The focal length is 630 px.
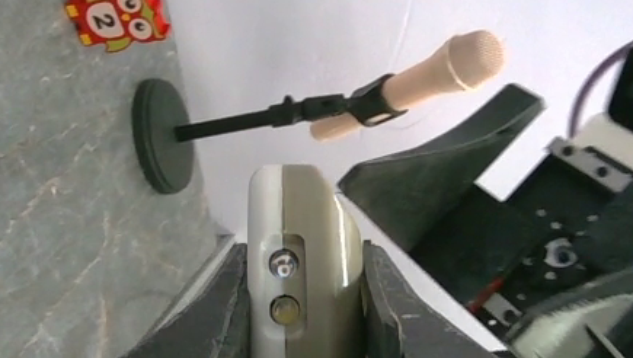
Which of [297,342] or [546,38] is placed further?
[546,38]

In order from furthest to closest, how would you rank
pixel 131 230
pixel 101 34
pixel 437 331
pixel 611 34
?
pixel 611 34 → pixel 131 230 → pixel 101 34 → pixel 437 331

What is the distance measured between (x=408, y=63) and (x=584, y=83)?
0.21 meters

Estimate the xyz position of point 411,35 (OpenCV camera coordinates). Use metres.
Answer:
(0.111, -0.169, 0.739)

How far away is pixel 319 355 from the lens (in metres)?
0.11

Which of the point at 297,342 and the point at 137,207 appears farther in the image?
the point at 137,207

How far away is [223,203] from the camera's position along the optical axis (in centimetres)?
81.8

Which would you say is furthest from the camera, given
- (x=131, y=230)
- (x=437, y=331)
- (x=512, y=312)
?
(x=131, y=230)

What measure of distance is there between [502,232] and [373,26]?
498 millimetres

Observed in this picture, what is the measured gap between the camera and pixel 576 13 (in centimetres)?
71.0

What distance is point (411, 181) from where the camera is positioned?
0.27 metres

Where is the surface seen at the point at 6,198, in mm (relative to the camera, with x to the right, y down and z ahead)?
(-189, 12, 382)

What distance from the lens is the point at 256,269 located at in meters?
0.11

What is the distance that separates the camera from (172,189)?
614 mm

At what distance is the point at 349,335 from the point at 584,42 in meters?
0.70

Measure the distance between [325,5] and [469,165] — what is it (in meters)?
0.50

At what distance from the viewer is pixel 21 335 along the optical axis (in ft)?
1.25

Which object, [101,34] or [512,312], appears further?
[101,34]

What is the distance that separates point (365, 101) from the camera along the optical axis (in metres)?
0.60

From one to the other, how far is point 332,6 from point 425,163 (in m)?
0.51

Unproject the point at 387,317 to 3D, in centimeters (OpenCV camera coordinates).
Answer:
(1.1, 2.2, 9.9)

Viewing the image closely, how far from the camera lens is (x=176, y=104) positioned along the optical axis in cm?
64.4

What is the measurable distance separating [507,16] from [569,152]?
1.523 feet
